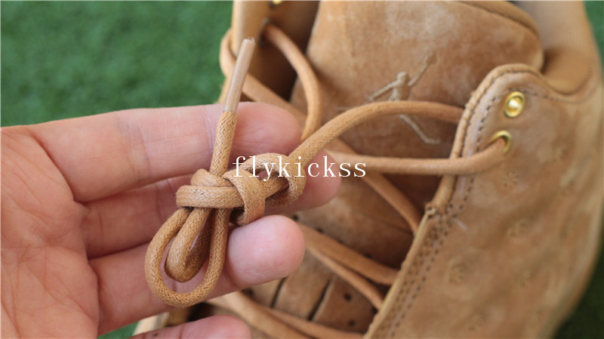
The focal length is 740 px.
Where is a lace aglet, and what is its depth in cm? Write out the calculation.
Location: (238, 75)
Edges: (229, 111), (250, 38)
Apparent size = √((250 - 229)² + (111 - 38)²) = 76 px
True size ≈ 2.2 cm
Depth = focal length · true size / apparent size = 740 · 2.2 / 76 = 21.4 cm
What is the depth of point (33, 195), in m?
0.21
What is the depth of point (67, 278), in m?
0.21
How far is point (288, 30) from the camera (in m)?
0.25
